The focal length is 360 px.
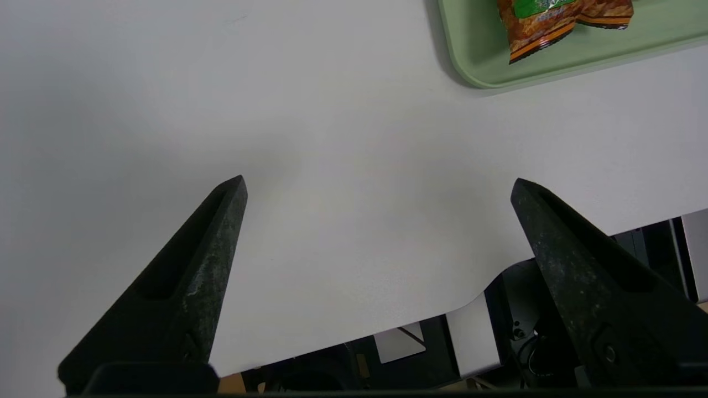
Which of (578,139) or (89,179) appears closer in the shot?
(89,179)

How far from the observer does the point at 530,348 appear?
442 millimetres

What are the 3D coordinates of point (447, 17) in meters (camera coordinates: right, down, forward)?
(0.072, -0.140, 0.269)

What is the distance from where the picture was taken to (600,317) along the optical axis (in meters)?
0.083

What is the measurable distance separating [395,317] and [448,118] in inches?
6.42

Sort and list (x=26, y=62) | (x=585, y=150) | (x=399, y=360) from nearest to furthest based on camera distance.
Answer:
(x=26, y=62)
(x=585, y=150)
(x=399, y=360)

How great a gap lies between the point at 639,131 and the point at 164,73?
38.1 centimetres

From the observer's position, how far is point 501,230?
0.950ft

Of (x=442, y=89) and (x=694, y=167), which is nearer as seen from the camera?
(x=442, y=89)

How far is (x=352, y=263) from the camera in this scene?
27.9 centimetres

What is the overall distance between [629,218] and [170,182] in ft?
1.222

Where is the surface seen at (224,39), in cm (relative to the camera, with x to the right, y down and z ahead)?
(-9.4, -11.8, 25.9)

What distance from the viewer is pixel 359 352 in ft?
1.305

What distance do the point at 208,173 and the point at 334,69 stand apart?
0.399ft

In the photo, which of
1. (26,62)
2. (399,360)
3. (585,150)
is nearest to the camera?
(26,62)

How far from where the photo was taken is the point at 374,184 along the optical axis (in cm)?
27.6

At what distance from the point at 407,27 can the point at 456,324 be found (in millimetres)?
301

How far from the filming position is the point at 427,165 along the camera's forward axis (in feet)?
0.918

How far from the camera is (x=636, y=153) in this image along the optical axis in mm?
297

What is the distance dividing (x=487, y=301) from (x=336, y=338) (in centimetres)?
19.9

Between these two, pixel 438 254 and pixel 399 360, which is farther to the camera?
pixel 399 360

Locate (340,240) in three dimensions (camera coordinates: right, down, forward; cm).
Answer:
(-1.0, 3.0, 27.6)

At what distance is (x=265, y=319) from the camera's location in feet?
0.900
